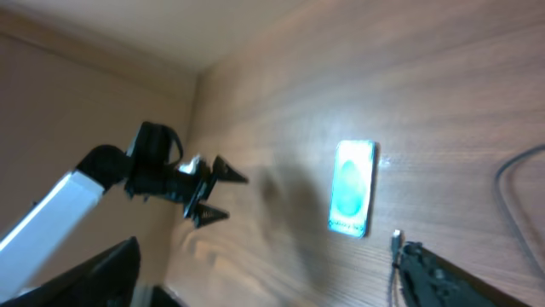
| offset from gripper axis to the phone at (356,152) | Right: 140 mm; down: 116 mm. |
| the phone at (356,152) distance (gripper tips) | 388 mm. |
